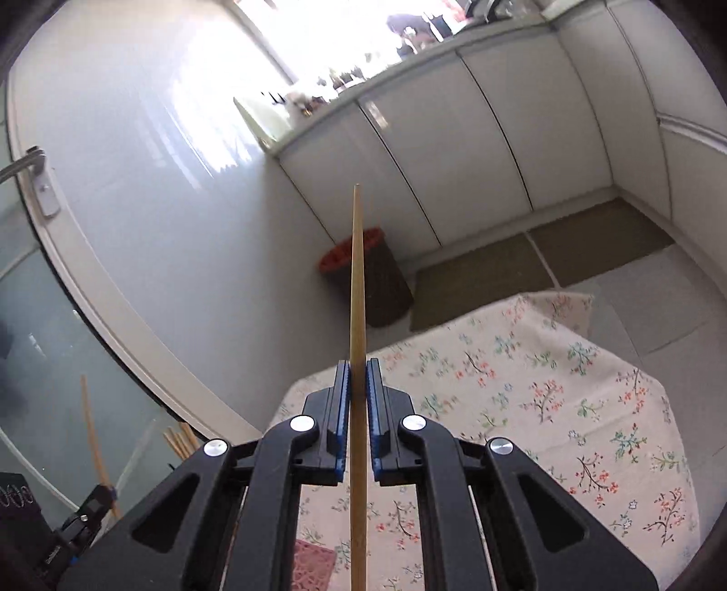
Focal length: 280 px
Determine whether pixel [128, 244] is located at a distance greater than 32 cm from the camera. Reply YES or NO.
YES

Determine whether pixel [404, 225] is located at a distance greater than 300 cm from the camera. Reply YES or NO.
NO

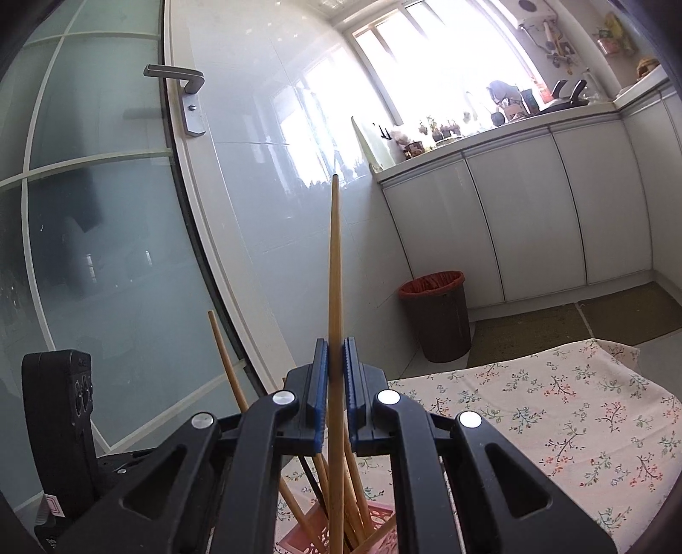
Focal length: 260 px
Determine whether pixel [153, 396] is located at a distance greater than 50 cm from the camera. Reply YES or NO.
NO

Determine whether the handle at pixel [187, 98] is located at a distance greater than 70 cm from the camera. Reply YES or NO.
NO

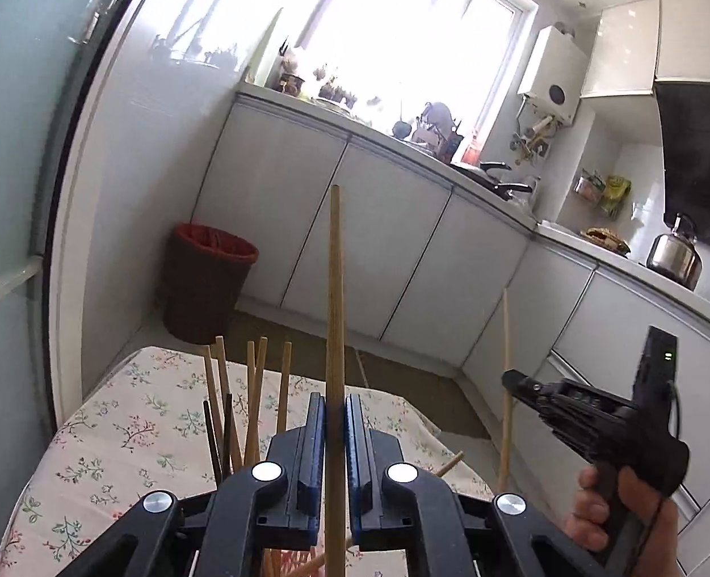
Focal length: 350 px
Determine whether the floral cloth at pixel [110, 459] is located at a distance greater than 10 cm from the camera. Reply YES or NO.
YES

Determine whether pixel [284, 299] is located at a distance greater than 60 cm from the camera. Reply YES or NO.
YES

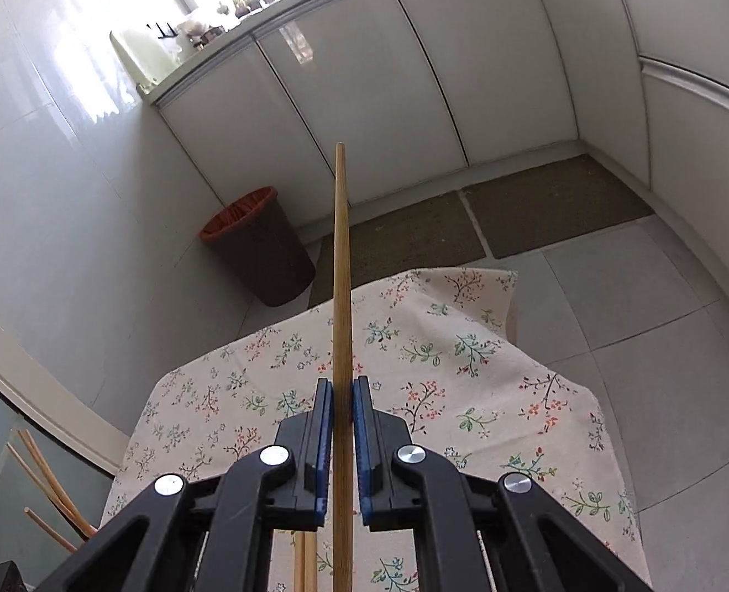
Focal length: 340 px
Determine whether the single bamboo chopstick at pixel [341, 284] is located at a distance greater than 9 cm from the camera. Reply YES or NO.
YES

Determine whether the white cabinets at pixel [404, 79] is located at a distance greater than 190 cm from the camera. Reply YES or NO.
NO

